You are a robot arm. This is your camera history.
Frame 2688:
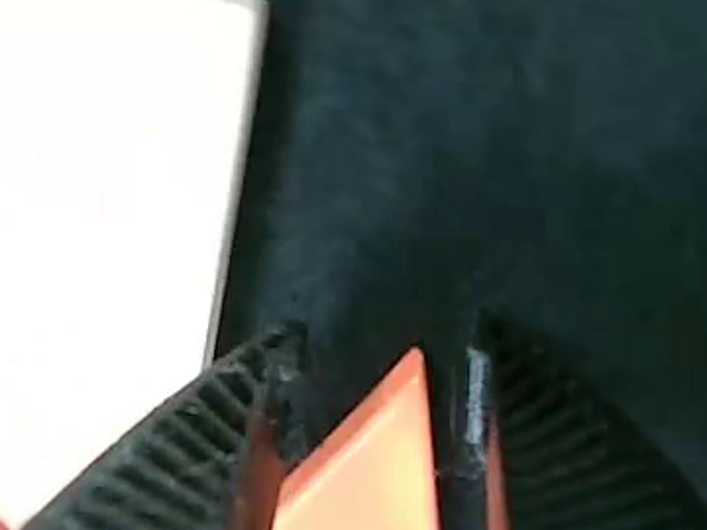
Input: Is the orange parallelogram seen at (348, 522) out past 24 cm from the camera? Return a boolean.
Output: false
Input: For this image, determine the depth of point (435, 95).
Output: 11.5 cm
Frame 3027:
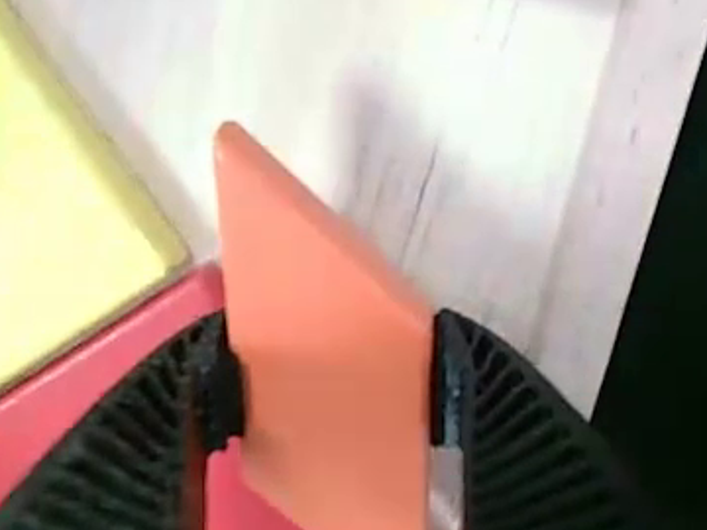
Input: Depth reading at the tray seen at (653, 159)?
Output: 12.7 cm
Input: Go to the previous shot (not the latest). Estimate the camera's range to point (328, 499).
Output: 13.0 cm
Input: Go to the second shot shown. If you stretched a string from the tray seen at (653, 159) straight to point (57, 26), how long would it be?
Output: 8.7 cm
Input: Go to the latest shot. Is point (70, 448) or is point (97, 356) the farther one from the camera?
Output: point (97, 356)
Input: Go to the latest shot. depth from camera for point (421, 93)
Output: 12.7 cm
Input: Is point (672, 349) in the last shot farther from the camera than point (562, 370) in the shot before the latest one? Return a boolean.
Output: true
